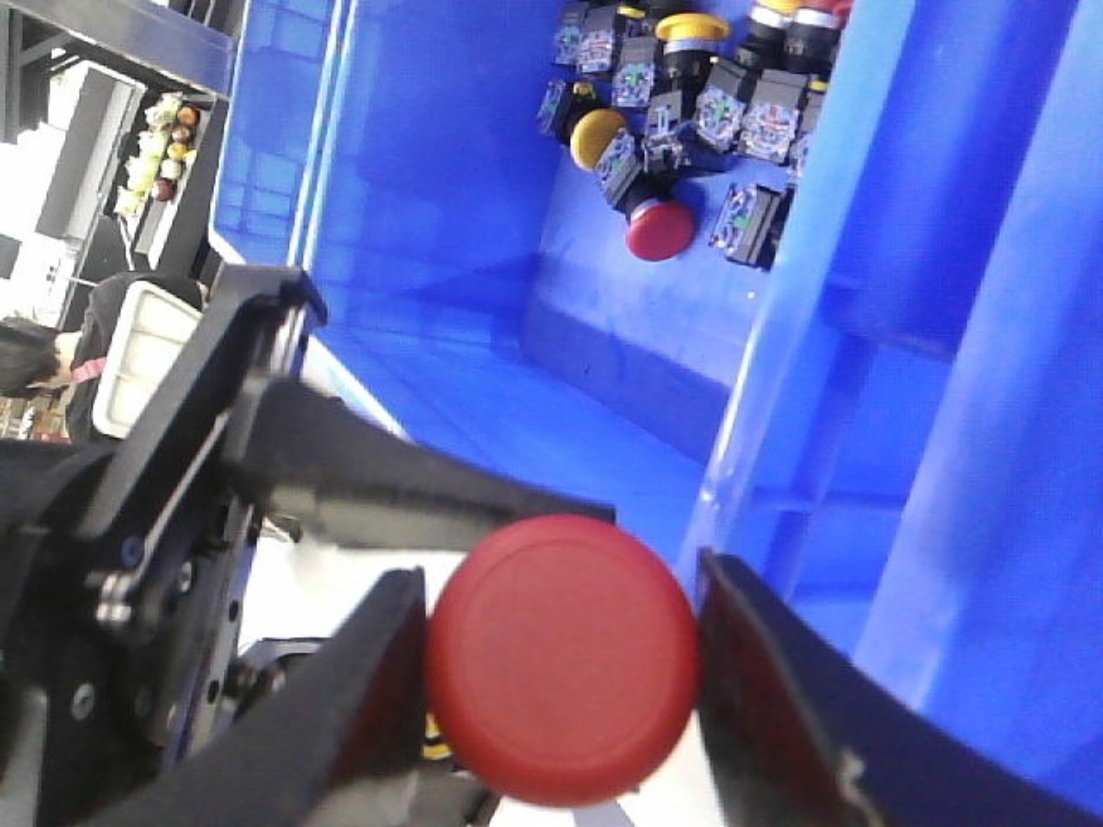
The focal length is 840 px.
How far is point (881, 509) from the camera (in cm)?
21.2
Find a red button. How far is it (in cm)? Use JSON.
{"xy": [564, 671], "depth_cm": 10.2}
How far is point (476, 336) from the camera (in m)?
0.581
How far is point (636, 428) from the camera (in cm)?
46.2
